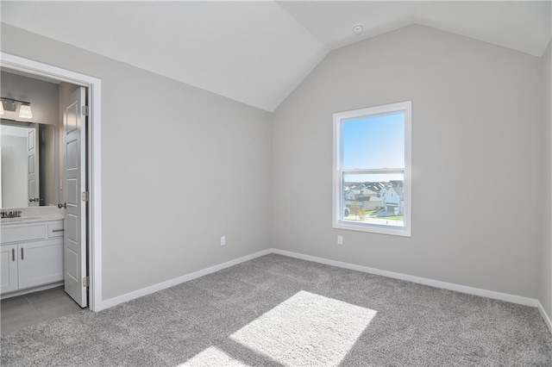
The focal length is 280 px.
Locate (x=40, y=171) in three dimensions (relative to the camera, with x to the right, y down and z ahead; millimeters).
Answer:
(-3139, -156, 3723)

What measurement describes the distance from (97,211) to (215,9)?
226 cm

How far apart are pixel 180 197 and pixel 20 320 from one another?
5.90 feet

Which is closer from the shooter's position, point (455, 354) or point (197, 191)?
point (455, 354)

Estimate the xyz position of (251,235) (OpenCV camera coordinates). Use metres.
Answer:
(-0.39, 0.84, 4.46)

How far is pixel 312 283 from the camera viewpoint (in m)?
3.42

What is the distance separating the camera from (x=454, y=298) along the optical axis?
2934 mm

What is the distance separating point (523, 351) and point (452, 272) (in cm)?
118

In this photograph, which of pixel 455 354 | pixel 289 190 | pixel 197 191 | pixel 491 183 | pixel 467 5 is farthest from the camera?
pixel 289 190

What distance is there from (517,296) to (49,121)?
5916 millimetres

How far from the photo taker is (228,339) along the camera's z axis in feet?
7.18

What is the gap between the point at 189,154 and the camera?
3.49 m

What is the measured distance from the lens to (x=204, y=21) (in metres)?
2.80

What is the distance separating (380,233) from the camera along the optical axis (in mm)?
3672

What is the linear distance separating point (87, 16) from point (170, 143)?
1.37 metres

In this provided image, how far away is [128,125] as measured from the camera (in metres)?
2.89

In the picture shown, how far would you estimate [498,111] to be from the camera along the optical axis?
2900mm

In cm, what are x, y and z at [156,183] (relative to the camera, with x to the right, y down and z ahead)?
(-135, 0, 315)

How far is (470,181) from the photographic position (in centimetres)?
305

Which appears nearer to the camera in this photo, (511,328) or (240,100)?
(511,328)

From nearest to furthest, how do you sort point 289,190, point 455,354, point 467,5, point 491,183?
point 455,354 < point 467,5 < point 491,183 < point 289,190

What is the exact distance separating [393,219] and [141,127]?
3.24 metres

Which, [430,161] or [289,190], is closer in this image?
[430,161]
